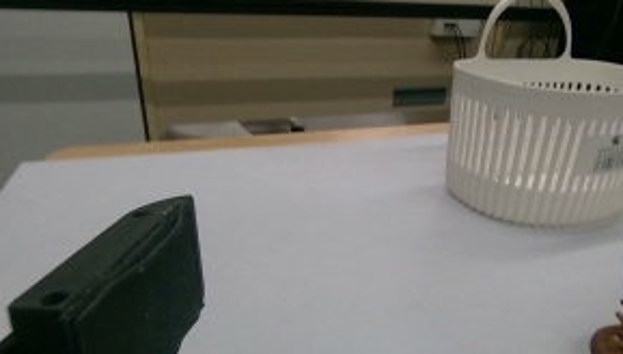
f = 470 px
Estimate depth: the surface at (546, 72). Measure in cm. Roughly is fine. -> about 38cm
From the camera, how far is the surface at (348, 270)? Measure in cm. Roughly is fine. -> about 28cm
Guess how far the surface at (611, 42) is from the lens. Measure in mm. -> about 1327mm
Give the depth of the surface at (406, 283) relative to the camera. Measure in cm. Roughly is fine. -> about 26cm
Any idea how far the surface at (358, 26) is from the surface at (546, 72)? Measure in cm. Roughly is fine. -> about 118cm
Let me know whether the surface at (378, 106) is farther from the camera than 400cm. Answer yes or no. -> no
